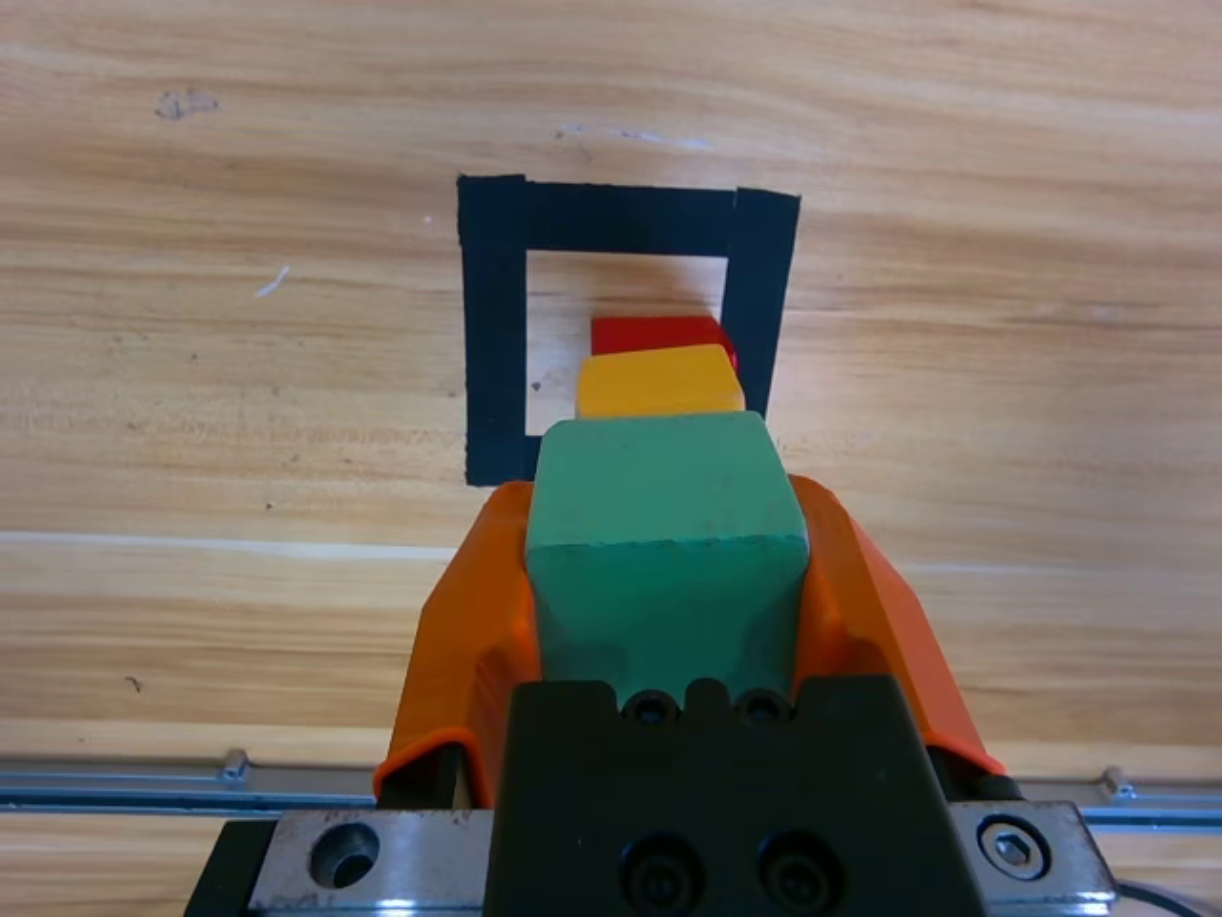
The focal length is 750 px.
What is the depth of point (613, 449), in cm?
12.7
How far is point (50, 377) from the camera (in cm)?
24.5
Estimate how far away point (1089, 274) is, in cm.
23.7
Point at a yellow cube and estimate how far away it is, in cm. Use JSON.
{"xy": [676, 381], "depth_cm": 17.0}
